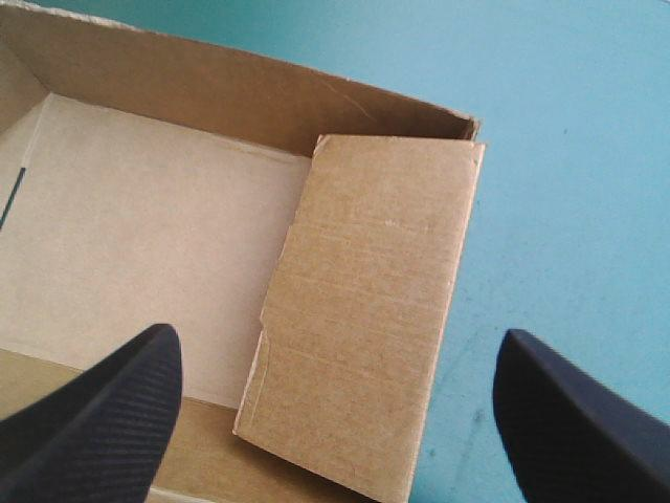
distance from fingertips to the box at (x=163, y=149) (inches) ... 11
